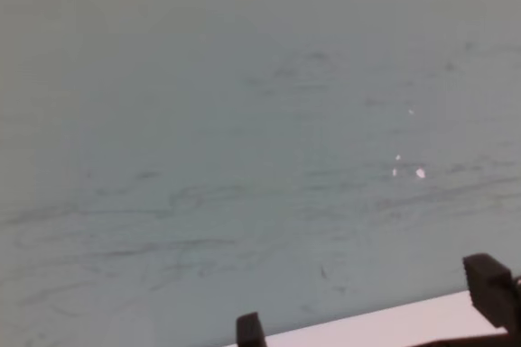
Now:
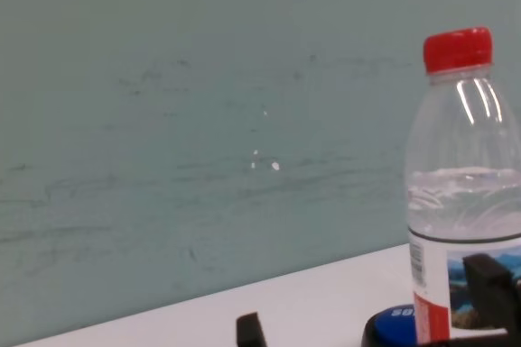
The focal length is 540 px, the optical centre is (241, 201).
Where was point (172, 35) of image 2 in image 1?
[309, 26]
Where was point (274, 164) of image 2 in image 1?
[418, 171]
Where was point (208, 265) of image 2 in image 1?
[339, 285]
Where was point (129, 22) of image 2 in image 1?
[262, 13]
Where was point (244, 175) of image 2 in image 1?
[383, 184]
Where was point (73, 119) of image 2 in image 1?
[200, 122]
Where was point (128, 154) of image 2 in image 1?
[256, 160]
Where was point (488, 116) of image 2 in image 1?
out of view
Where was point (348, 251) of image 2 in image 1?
hidden
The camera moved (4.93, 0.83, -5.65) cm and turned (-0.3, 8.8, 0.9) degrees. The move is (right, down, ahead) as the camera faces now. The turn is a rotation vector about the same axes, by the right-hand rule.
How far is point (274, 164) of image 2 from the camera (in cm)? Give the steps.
Same point in image 1: (418, 171)
Lens distortion: small
With the camera's turn undone = (418, 171) rotated by (0.3, -8.8, -0.9) degrees = (329, 167)
Parallax in x = 329 - 274 = 55 px
Pixels from centre = 329 - 241 = 88 px
Depth = (focal length * move right - pixels from centre * move ahead) / parallax = (540 * 4.93 - 88 * (-5.65)) / 55 = (2662.2 - (-497.2)) / 55 = 3159.4 / 55 = 57.4 cm
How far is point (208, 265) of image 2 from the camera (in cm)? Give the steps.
Same point in image 1: (339, 285)
Lens distortion: small
With the camera's turn undone = (339, 285) rotated by (0.3, -8.8, -0.9) degrees = (256, 280)
Parallax in x = 256 - 208 = 48 px
Pixels from centre = 256 - 241 = 15 px
Depth = (focal length * move right - pixels from centre * move ahead) / parallax = (540 * 4.93 - 15 * (-5.65)) / 48 = (2662.2 - (-84.75)) / 48 = 2746.95 / 48 = 57.2 cm
